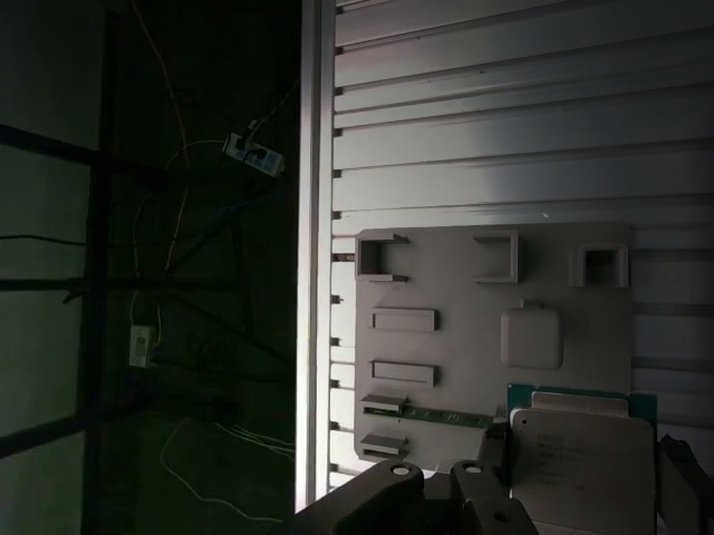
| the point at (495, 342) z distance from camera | 339 millimeters |
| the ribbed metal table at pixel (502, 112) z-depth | 347 millimeters |
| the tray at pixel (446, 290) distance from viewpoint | 352 millimeters |
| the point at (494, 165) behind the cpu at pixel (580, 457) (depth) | 200 millimeters |
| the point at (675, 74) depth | 306 millimeters |
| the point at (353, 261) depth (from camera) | 387 millimeters |
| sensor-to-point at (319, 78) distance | 399 millimeters |
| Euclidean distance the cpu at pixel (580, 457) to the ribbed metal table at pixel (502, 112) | 278 millimeters |
